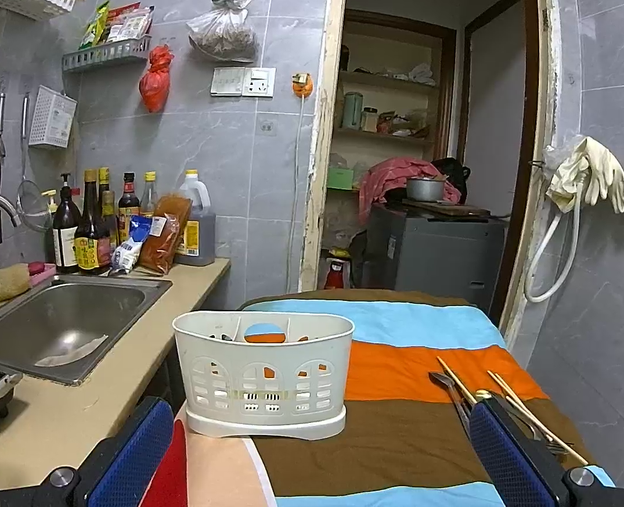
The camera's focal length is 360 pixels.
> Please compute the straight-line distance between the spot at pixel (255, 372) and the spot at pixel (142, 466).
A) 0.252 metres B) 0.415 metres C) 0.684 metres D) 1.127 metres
A
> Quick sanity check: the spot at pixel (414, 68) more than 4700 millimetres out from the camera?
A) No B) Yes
A
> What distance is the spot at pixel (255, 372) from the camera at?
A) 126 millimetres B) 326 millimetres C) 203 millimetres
B
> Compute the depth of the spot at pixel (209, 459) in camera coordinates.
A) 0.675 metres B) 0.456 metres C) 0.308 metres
C
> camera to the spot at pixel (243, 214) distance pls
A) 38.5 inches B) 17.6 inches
A
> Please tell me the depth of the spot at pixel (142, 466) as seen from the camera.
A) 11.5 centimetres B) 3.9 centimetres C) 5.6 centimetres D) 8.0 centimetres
D
